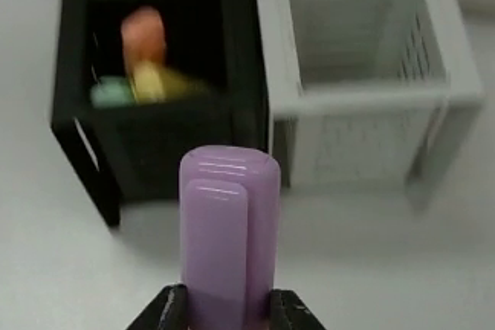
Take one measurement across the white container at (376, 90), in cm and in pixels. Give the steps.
True size ≈ 10.6 cm
Edges: (263, 42), (462, 22)
Size in the image = √((462 - 263)² + (42 - 22)²) = 200 px
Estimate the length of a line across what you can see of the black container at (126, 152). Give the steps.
True size ≈ 10.7 cm
Edges: (57, 60), (258, 39)
Size in the image = √((258 - 57)² + (60 - 39)²) = 202 px
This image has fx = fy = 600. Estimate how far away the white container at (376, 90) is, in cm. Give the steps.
Distance from the camera = focal length × true size / size in the image = 600 × 10.6 / 200 = 31.8 cm
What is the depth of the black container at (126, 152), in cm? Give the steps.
Distance from the camera = focal length × true size / size in the image = 600 × 10.7 / 202 = 31.8 cm
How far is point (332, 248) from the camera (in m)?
0.400
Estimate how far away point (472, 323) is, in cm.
37.3
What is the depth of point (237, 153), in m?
0.143
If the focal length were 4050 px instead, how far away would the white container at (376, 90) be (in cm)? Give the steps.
Distance from the camera = focal length × true size / size in the image = 4050 × 10.6 / 200 = 214.7 cm
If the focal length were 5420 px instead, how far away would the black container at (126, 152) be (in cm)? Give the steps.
Distance from the camera = focal length × true size / size in the image = 5420 × 10.7 / 202 = 287.1 cm
